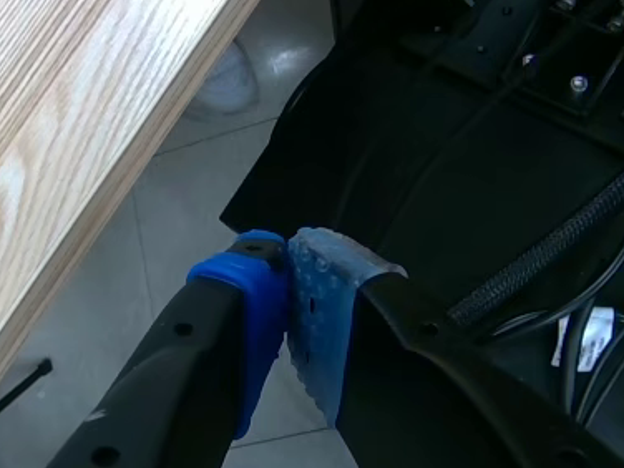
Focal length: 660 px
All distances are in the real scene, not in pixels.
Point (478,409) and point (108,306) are 92.7 centimetres apart.
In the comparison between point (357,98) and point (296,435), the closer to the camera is point (357,98).
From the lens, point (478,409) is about 7.3 centimetres away.
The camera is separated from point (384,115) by 42.6 centimetres.
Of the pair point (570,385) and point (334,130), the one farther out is point (334,130).
